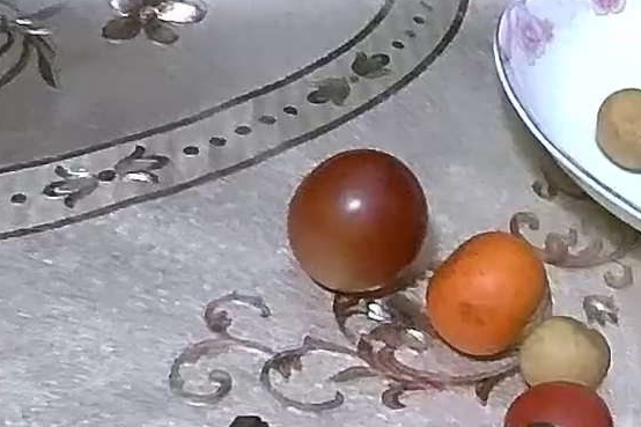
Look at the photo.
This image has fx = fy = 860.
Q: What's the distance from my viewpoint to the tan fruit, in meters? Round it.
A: About 0.23 m
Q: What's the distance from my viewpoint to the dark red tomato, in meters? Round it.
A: About 0.24 m
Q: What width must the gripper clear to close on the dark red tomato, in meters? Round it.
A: About 0.04 m
